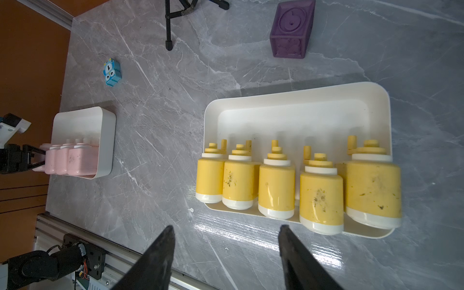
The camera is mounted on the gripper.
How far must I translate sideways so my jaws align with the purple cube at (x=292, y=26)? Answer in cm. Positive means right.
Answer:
+10
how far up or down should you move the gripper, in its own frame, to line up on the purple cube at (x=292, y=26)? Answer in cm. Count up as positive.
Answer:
+12
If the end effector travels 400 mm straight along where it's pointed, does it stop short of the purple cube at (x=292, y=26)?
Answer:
nope
